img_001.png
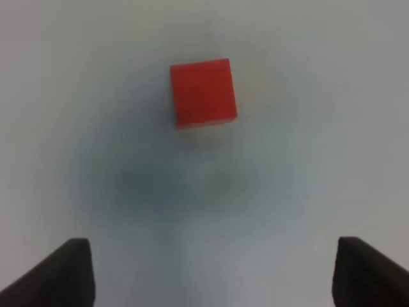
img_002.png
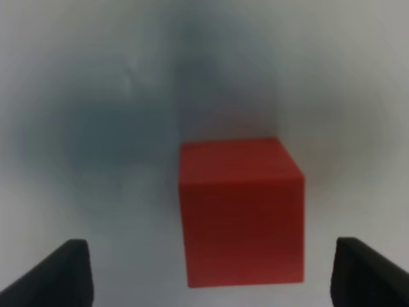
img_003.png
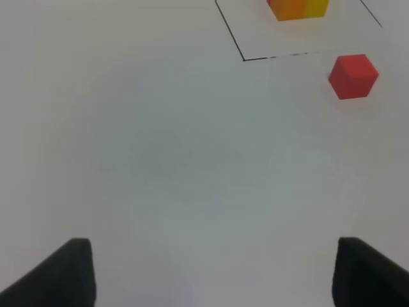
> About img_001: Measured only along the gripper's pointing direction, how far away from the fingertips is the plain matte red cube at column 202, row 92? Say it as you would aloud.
One hundred fifty-seven millimetres
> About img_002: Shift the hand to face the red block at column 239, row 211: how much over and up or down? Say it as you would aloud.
Seven millimetres to the right / eleven millimetres up
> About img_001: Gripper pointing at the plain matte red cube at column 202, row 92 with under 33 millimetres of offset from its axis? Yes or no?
Yes
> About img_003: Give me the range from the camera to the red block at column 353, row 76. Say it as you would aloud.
Four hundred seventy-eight millimetres
